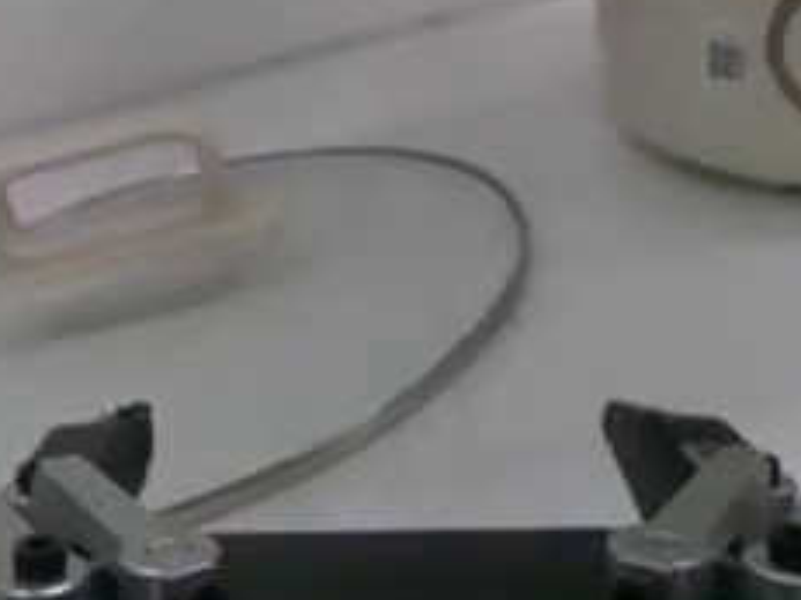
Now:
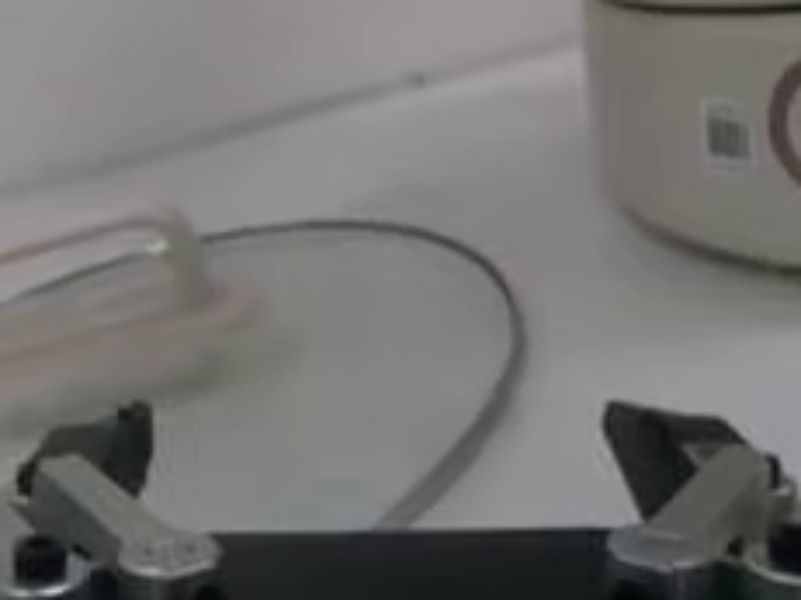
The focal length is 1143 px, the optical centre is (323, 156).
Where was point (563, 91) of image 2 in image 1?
[578, 24]
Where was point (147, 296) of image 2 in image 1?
[177, 208]
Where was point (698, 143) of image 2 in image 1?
[699, 67]
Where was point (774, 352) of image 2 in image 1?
[765, 259]
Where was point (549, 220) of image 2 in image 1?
[558, 146]
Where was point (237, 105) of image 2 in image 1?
[258, 42]
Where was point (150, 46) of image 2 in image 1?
out of view
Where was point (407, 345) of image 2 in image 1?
[420, 255]
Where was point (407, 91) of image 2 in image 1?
[424, 31]
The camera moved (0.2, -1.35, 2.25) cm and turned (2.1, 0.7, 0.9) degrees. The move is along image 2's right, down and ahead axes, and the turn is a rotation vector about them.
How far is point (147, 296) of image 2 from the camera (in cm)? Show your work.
Match in image 1: (177, 208)
Lens distortion: small
Corrected for the turn = (177, 208) rotated by (-2.1, -0.7, -0.9) degrees = (164, 253)
Disparity in y = 253 - 296 = -43 px
Pixels from centre = 253 - 156 = 97 px
Depth = (focal length * move down - pixels from centre * move ahead) / disparity = (1143 * (-1.35) - 97 * 2.25) / (-43) = (-1543.05 - 218.25) / (-43) = -1761.3 / (-43) = 41.0 cm
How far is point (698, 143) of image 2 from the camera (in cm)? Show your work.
Match in image 1: (699, 67)
Lens distortion: small
Corrected for the turn = (699, 67) rotated by (-2.1, -0.7, -0.9) degrees = (682, 104)
Disparity in y = 104 - 143 = -39 px
Pixels from centre = 104 - 156 = -52 px
Depth = (focal length * move down - pixels from centre * move ahead) / disparity = (1143 * (-1.35) - (-52) * 2.25) / (-39) = (-1543.05 - (-117)) / (-39) = -1426.05 / (-39) = 36.6 cm
